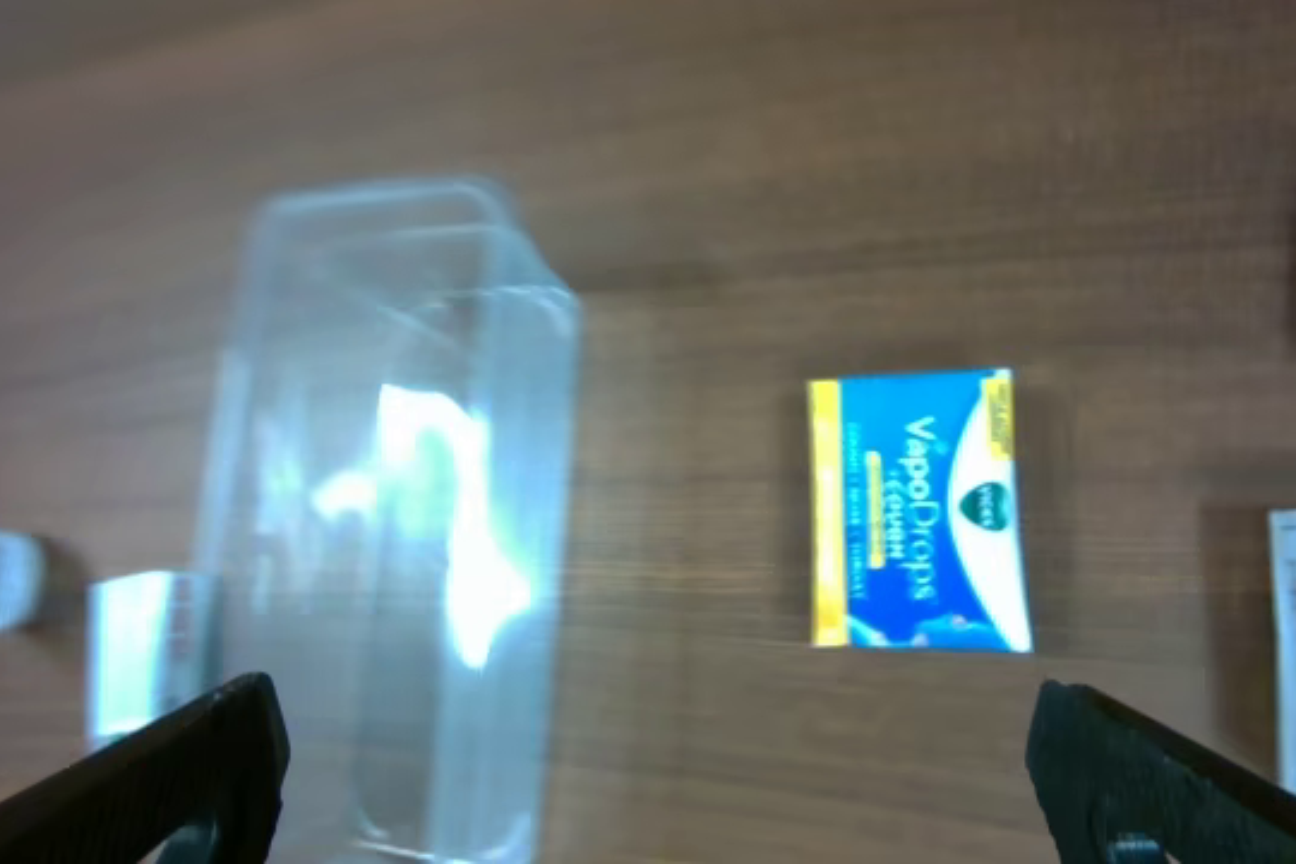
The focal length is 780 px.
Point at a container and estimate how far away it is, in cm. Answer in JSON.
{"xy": [382, 519], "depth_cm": 41.8}
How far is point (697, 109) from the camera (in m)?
0.413
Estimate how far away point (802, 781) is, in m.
0.334
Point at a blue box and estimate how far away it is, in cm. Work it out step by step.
Position in the image: (915, 517)
Endpoints: (917, 376), (923, 647)
Size in the image = sqrt((923 - 917)^2 + (647 - 376)^2) = 271 px
True size: about 10.9 cm
Depth = focal length * true size / size in the image = 780 * 10.9 / 271 = 31.4 cm
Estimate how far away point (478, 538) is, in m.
0.400
